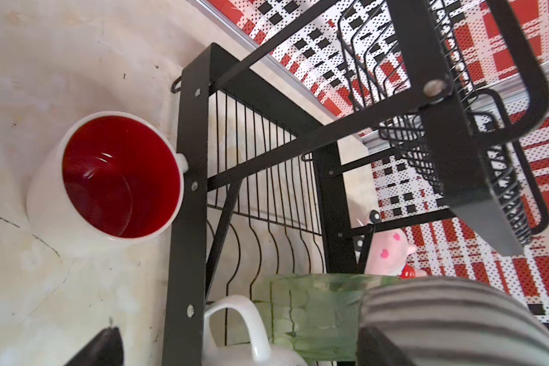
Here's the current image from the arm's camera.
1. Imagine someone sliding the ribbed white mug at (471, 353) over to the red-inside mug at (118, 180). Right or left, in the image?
Left
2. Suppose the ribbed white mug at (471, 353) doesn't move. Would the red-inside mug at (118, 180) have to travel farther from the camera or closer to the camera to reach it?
Closer
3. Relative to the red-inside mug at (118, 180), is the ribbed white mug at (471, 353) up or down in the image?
Down
